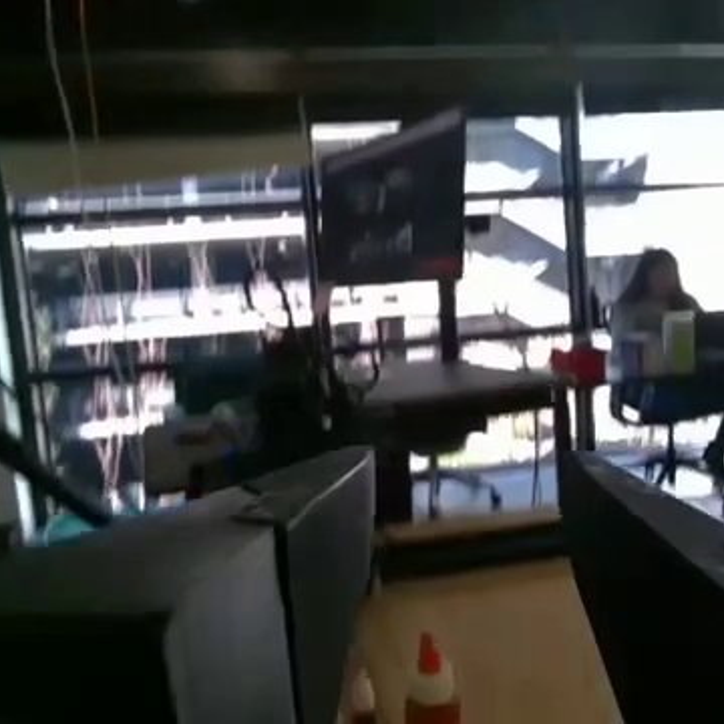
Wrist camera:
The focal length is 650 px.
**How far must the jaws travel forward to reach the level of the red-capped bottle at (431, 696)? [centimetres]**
Close to 20.1cm.

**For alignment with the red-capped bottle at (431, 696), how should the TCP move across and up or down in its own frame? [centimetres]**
Shift 0.1cm to the left and 27.0cm down.

